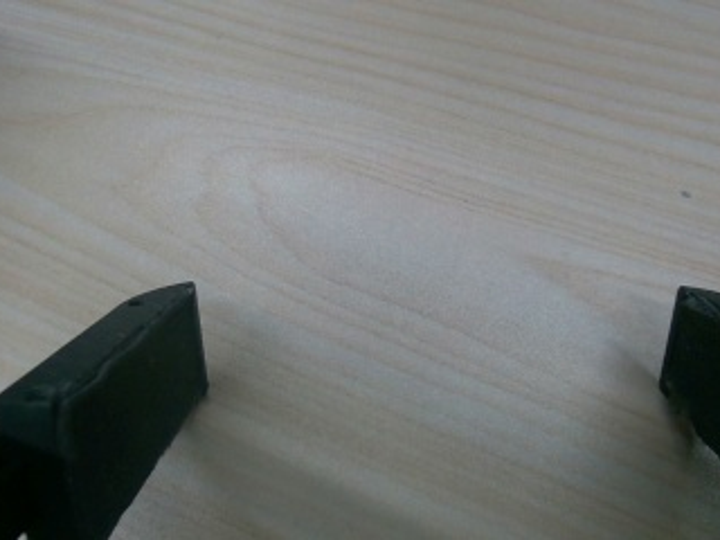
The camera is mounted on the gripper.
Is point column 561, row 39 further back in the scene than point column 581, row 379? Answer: yes
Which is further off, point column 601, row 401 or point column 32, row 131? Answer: point column 32, row 131
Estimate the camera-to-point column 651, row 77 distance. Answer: about 13.1 centimeters
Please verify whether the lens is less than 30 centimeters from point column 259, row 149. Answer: yes
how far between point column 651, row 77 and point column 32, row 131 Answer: about 16.7 centimeters
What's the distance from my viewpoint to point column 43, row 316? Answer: about 10.7 centimeters
